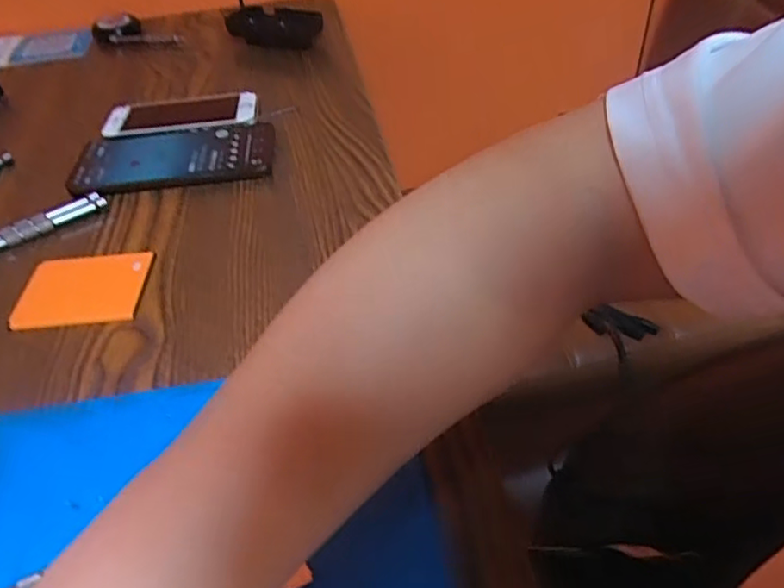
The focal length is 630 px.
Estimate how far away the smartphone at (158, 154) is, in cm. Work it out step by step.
Opposite edges: (71, 171), (273, 149)
Actual size across the view ≈ 17.1 cm
Size in the image = √((273 − 71)² + (171 − 149)²) = 203 px
Depth = focal length × actual size / size in the image = 630 × 17.1 / 203 = 53.1 cm
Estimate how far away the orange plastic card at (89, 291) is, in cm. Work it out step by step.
Opposite edges: (8, 328), (153, 254)
Actual size across the view ≈ 10.9 cm
Size in the image = √((153 − 8)² + (328 − 254)²) = 163 px
Depth = focal length × actual size / size in the image = 630 × 10.9 / 163 = 42.1 cm
